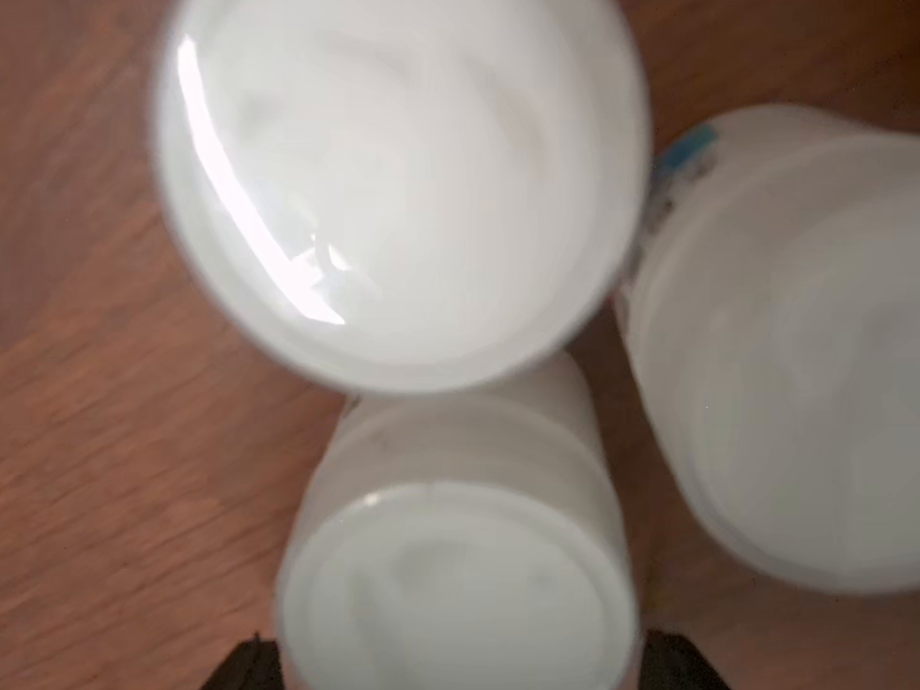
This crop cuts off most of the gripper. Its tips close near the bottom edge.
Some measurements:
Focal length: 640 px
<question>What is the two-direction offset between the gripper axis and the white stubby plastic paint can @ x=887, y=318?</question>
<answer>right: 30 mm; up: 67 mm</answer>
